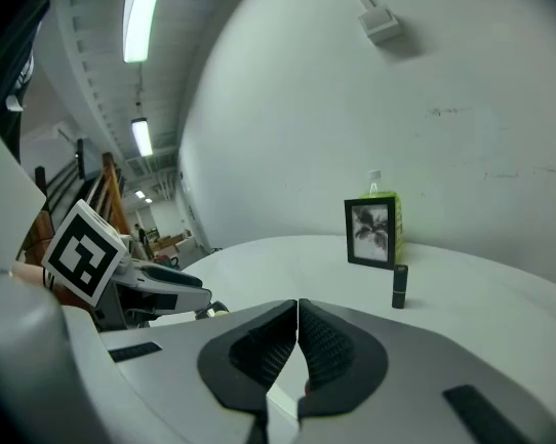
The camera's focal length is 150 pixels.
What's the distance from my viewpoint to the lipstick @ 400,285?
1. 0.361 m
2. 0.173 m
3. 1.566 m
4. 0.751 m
2

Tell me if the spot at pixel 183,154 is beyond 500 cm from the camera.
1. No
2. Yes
1

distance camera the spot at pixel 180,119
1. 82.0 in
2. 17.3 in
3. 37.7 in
1

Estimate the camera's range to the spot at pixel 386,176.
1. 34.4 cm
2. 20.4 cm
1

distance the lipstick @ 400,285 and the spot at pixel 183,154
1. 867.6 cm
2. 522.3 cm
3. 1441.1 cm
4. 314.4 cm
4

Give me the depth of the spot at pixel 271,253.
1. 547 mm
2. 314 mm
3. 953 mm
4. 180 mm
1

